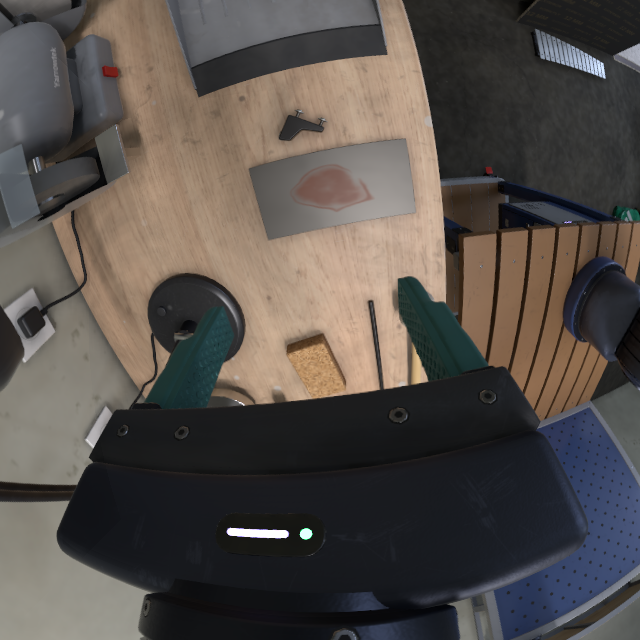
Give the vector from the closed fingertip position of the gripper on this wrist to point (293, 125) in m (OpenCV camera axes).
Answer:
(-0.026, -0.220, 0.138)

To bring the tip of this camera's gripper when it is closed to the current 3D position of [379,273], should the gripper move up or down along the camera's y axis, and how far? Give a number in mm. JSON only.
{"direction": "up", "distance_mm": 60}

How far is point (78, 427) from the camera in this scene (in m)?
0.356

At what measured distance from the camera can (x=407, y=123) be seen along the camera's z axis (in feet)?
0.983

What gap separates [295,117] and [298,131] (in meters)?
0.018

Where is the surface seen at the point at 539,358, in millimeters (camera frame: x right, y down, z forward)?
(514, 90, 553)

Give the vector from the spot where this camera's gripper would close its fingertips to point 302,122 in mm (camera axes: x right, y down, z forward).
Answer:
(-16, -223, 136)

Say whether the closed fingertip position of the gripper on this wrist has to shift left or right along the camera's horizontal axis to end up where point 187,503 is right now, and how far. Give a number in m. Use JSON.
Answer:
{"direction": "left", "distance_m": 0.021}

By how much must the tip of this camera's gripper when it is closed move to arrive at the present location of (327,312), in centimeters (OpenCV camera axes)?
(1.6, -0.5, 29.0)

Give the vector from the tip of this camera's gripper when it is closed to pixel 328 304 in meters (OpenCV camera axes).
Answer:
(0.017, -0.017, 0.282)

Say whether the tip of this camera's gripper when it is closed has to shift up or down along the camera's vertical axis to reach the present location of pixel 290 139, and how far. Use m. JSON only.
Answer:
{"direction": "up", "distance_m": 0.206}

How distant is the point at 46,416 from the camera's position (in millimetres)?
296

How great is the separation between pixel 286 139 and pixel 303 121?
0.030 m

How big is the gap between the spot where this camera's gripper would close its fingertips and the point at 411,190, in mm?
275

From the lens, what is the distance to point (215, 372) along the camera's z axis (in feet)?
0.425

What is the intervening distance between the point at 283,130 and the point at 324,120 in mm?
49

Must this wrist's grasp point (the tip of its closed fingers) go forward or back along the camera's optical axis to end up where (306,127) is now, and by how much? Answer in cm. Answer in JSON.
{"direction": "forward", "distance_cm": 14.0}

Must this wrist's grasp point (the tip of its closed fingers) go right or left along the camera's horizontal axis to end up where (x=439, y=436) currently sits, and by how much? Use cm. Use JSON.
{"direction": "right", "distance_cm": 2.8}

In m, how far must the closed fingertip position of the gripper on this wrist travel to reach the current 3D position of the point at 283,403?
0.090

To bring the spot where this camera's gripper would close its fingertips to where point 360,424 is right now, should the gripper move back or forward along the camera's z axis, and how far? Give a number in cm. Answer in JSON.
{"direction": "back", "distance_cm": 9.5}
